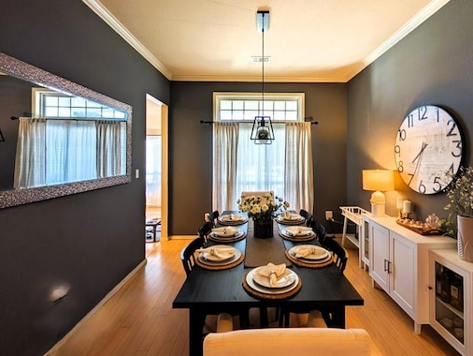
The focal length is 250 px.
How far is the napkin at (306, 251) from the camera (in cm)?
182.2
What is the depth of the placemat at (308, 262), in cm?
170.0
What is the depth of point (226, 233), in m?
2.25
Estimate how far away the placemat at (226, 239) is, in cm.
217.3
